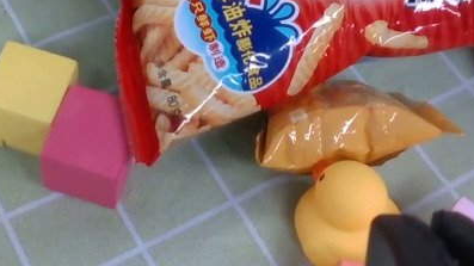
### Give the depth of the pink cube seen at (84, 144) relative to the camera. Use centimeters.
31.2 cm

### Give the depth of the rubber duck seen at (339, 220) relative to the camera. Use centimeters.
31.3 cm

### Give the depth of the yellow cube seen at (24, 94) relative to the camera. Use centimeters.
32.3 cm

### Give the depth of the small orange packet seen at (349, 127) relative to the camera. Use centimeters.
32.4 cm

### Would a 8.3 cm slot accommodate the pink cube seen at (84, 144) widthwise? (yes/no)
yes

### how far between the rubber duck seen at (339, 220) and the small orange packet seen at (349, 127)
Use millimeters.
42 mm

